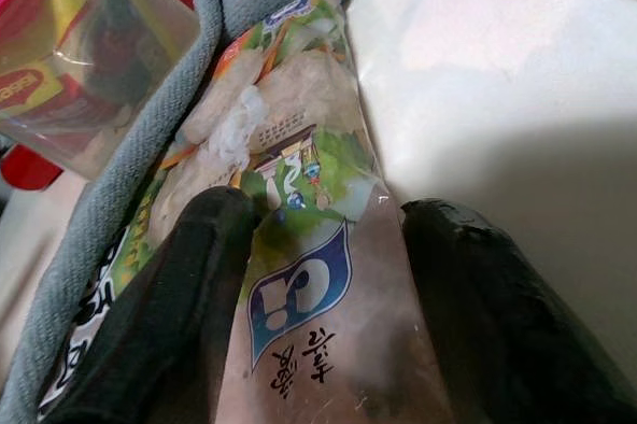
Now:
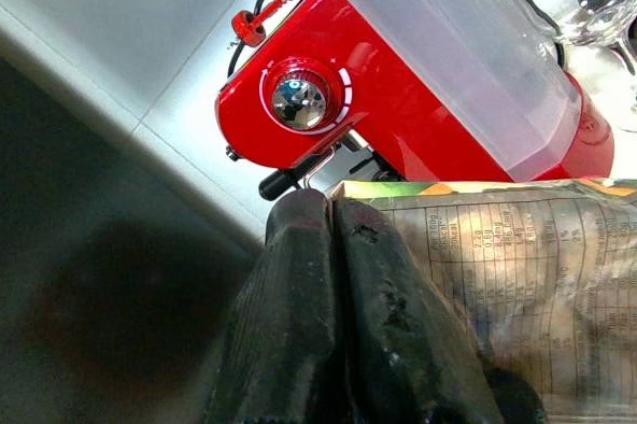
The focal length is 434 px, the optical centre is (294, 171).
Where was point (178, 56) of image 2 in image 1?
out of view
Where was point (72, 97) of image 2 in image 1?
out of view
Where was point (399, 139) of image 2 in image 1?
out of view
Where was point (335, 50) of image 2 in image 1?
out of view
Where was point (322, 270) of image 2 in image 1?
on the gripper
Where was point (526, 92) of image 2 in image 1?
out of view
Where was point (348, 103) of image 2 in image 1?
out of view
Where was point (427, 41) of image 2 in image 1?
out of view
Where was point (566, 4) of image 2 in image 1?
out of view
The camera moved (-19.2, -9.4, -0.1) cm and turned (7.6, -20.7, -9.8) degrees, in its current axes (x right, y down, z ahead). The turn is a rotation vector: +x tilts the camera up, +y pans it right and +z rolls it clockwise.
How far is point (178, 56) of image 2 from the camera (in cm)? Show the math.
In image 1: out of view, so can't triangulate
Estimated depth ≈ 59.3 cm
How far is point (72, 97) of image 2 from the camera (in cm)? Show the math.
In image 1: out of view, so can't triangulate
Estimated depth ≈ 65.8 cm
